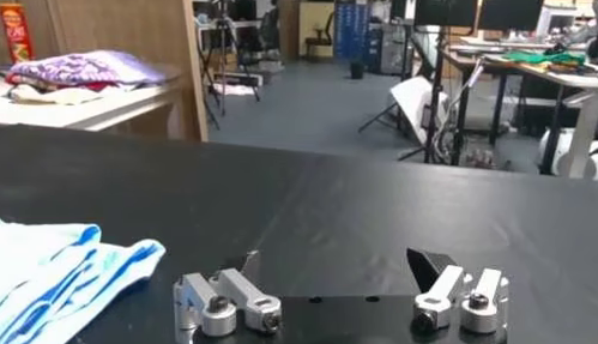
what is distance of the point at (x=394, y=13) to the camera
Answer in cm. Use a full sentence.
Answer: The point at (x=394, y=13) has a depth from the camera of 284.7 cm.
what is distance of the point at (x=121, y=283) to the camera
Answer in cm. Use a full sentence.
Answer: The point at (x=121, y=283) has a depth from the camera of 32.6 cm.
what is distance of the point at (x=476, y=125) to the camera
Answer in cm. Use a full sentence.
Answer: The point at (x=476, y=125) has a depth from the camera of 340.3 cm.
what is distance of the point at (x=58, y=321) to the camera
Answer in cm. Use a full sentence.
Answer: The point at (x=58, y=321) has a depth from the camera of 29.1 cm.
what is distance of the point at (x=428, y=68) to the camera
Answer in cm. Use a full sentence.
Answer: The point at (x=428, y=68) has a depth from the camera of 367.5 cm.
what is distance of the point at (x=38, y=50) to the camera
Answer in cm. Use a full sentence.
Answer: The point at (x=38, y=50) has a depth from the camera of 152.3 cm.
